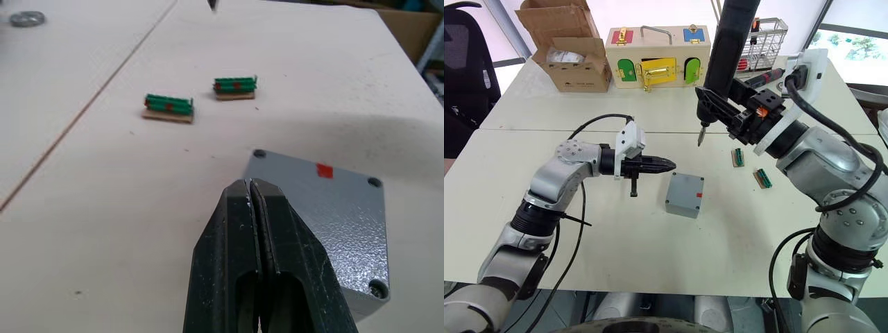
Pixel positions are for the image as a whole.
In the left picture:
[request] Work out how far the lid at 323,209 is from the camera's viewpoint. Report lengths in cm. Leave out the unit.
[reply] 13.8
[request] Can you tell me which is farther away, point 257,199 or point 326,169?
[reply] point 326,169
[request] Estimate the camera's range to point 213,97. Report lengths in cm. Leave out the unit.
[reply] 29.9
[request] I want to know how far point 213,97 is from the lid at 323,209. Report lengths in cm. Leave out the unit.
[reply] 19.7
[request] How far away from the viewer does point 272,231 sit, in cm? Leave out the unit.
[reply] 6.6
